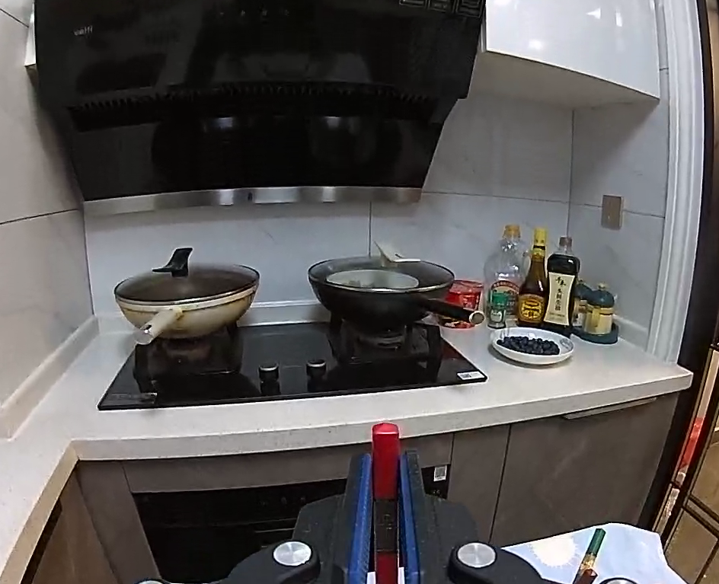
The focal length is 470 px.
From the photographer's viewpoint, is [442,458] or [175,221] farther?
[175,221]

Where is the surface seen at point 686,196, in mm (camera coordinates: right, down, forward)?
(776, -253, 912)

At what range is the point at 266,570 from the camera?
0.067 metres

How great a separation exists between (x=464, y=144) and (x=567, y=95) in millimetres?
335

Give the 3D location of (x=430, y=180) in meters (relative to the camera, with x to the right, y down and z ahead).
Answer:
(0.199, -0.321, 1.301)

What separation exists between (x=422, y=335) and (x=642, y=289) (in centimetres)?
61.7

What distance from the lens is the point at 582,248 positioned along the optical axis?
53.00 inches

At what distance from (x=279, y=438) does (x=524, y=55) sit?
2.922 feet

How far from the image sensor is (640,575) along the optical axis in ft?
1.441

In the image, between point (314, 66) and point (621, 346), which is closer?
point (314, 66)

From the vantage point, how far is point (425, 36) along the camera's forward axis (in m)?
0.827

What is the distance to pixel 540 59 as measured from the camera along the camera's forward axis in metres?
0.870

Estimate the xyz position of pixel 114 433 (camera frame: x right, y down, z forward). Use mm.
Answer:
(-410, 224, 676)

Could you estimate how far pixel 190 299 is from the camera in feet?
2.803

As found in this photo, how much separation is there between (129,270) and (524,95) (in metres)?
1.216

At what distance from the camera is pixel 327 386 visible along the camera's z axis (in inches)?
34.26

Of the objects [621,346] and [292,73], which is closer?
[292,73]

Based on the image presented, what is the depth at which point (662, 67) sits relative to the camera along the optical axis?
92.3 centimetres

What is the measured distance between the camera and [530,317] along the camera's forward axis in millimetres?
1208

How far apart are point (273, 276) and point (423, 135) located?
1.781ft

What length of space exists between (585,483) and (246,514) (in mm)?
754
